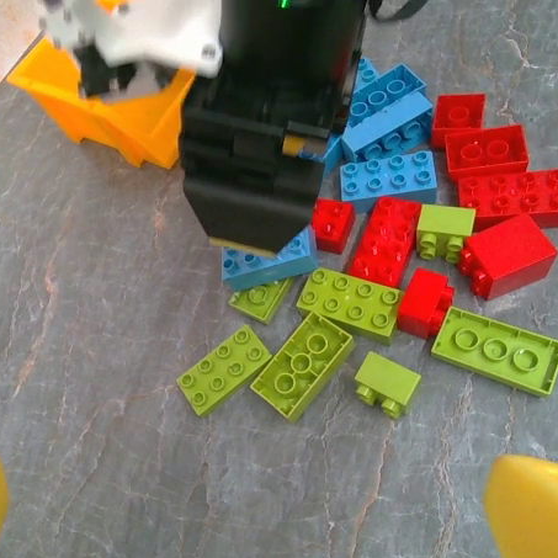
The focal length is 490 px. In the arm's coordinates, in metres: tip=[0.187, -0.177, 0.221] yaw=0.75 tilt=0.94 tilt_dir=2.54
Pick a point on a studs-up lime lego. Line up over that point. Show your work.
Studs-up lime lego: at (234, 362)
Going straight down, the gripper lands at: (358, 514)
Error right in the image: about -0.071 m
Error up in the image: about 0.094 m
Image right, in the arm's axes = (cos(yaw), sin(yaw)) = (cos(0.75), sin(0.75)) = (0.732, 0.682)
Image up, in the arm's axes = (-sin(yaw), cos(yaw)) = (-0.682, 0.732)
Move = error right * image right + error up * image up = -0.071 * (0.732, 0.682) + 0.094 * (-0.682, 0.732) = (-0.116, 0.020) m
Target = tip + move = (0.187, -0.177) + (-0.116, 0.020) = (0.071, -0.157) m
Length of the move = sqrt((-0.116)^2 + 0.020^2) = 0.118 m
Lined up to begin with (within 0.02 m)? 0.118 >= 0.02, so no
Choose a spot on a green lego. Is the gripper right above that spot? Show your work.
Green lego: at (513, 356)
Going straight down, the gripper lands at: (358, 514)
Error right in the image: about 0.096 m
Error up in the image: about 0.081 m
Image right, in the arm's axes = (cos(yaw), sin(yaw)) = (cos(0.75), sin(0.75)) = (0.732, 0.682)
Image up, in the arm's axes = (-sin(yaw), cos(yaw)) = (-0.682, 0.732)
Move = error right * image right + error up * image up = 0.096 * (0.732, 0.682) + 0.081 * (-0.682, 0.732) = (0.015, 0.125) m
Target = tip + move = (0.187, -0.177) + (0.015, 0.125) = (0.202, -0.052) m
Length of the move = sqrt(0.015^2 + 0.125^2) = 0.126 m
Lined up (within 0.02 m)? 0.126 >= 0.02, so no
